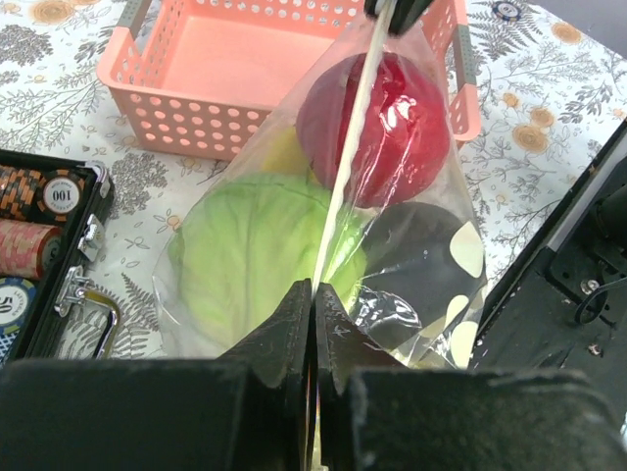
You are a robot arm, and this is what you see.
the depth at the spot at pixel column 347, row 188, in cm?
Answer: 18 centimetres
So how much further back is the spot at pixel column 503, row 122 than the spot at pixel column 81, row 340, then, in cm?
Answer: 16 centimetres
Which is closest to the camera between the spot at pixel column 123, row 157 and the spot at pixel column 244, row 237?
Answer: the spot at pixel column 244, row 237
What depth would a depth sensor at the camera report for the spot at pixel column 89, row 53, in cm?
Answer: 43 centimetres
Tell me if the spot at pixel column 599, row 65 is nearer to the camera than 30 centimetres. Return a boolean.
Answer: false
